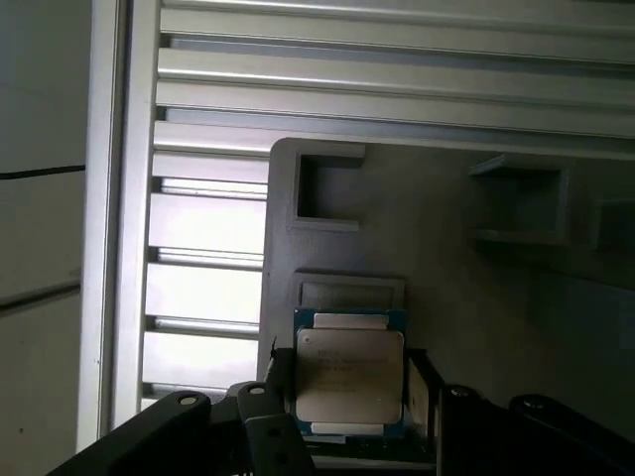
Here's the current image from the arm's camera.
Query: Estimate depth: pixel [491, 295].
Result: 213 mm
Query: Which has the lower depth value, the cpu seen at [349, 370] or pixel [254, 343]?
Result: The cpu seen at [349, 370]
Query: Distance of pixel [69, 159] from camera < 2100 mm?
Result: Yes
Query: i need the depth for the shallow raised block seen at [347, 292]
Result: 203 mm
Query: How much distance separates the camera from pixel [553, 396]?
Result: 216 mm
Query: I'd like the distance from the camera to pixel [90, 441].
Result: 226 mm
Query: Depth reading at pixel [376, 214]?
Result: 211 mm
